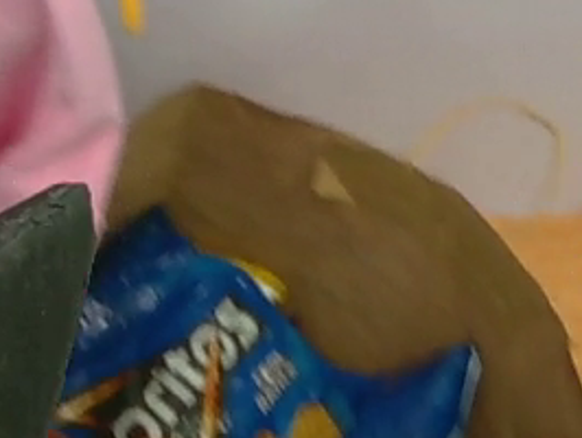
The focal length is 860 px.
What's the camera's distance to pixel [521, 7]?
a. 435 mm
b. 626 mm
b
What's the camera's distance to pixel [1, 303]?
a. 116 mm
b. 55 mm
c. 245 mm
a
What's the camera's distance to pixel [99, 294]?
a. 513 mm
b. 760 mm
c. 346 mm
a
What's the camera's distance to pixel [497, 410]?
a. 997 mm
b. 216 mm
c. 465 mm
c
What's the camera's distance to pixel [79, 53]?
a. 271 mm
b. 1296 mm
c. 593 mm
a
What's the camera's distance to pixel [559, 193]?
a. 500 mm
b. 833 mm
b
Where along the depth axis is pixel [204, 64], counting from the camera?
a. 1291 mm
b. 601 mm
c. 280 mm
b
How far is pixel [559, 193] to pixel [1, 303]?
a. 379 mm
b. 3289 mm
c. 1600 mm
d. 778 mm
d
